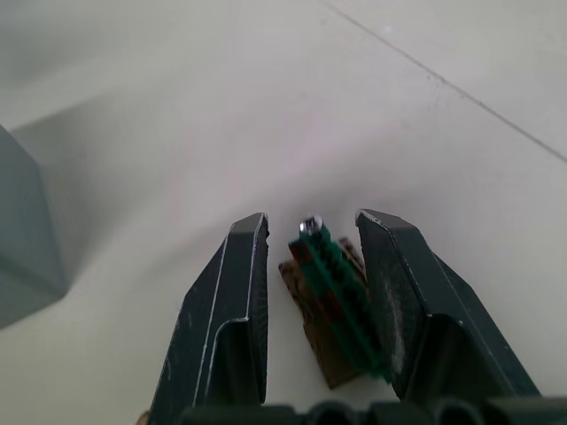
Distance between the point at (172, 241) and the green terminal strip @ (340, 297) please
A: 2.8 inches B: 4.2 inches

A

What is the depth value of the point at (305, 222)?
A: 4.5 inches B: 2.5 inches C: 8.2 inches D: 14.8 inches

A

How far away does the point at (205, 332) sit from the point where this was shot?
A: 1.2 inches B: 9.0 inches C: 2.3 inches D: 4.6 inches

C

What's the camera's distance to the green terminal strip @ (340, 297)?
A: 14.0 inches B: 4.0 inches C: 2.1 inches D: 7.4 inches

B

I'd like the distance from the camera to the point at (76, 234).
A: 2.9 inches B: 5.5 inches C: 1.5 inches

B

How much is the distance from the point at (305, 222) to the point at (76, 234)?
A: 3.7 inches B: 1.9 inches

A

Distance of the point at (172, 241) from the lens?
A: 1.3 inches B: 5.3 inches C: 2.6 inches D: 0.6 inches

B

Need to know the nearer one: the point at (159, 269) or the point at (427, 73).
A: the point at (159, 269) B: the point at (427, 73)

A

